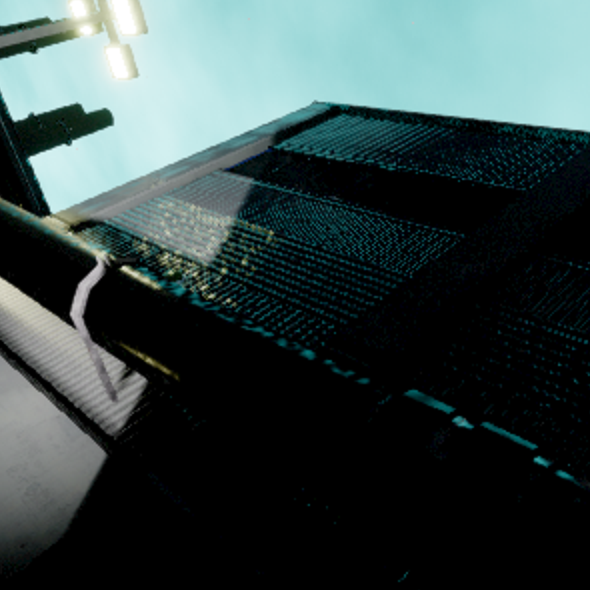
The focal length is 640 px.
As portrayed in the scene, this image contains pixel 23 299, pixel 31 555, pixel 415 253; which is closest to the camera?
pixel 31 555

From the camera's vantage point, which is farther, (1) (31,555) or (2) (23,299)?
(2) (23,299)

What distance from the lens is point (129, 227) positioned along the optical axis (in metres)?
12.7

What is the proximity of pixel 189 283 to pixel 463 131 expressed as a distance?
24.0 ft

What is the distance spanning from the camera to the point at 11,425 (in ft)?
26.6

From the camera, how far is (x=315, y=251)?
10.3 m

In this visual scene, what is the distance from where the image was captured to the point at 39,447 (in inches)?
301

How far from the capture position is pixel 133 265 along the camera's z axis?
25.0 feet

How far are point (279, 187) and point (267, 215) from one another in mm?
1304

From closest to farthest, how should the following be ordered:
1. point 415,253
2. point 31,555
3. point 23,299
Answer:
point 31,555, point 415,253, point 23,299

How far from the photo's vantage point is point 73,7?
43.6 feet

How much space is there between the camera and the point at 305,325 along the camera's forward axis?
28.2 ft

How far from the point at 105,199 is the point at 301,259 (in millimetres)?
5494

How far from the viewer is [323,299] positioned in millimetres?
9046

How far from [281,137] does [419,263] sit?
7.35 meters

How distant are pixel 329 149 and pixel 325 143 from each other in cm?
48

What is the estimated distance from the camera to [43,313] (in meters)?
10.3

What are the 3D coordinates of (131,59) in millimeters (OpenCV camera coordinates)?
(-3239, -4756, 12862)

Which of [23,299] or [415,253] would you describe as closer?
[415,253]

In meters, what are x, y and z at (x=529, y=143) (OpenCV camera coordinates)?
(4.76, -3.12, 12.45)

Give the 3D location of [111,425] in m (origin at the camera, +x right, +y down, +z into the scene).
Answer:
(-2.08, 1.46, 7.70)

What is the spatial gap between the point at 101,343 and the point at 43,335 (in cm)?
290
